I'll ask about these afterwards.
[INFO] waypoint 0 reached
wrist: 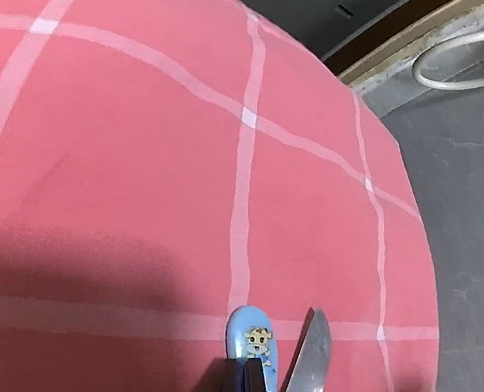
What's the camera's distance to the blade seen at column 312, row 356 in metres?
About 0.129 m from the camera.
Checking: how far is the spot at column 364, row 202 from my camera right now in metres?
Roughly 0.207 m from the viewpoint.
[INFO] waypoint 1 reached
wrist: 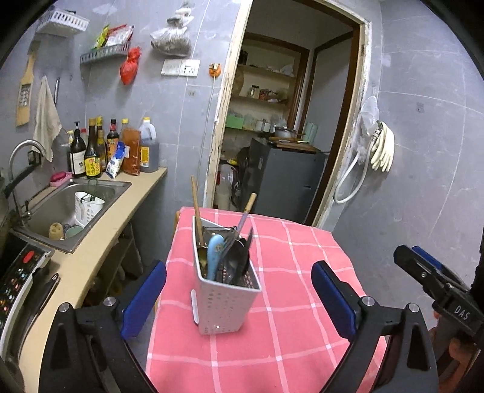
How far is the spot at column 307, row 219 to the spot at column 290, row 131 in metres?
Close to 0.774 m.
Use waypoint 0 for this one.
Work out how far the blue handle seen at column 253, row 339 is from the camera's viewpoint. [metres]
0.116 m, roughly.
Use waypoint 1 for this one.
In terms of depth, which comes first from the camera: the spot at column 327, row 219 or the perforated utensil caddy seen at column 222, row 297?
The perforated utensil caddy seen at column 222, row 297 is closest.
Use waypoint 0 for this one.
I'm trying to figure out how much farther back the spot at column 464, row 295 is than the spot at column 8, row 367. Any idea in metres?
My estimate is 0.452 m.
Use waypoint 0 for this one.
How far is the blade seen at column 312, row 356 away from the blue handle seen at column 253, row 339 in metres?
About 0.033 m, straight-line.
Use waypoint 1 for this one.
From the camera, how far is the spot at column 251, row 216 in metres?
The camera is 0.572 m from the spot at column 251, row 216.
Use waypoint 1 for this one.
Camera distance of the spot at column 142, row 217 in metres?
Close to 0.972 m.
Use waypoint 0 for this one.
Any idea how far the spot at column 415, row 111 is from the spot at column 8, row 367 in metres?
Somewhere around 0.867 m.
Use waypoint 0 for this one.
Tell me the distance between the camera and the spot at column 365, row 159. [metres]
It's about 0.234 m away.
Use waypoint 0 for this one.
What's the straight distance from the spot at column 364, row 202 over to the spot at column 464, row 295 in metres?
~0.493 m
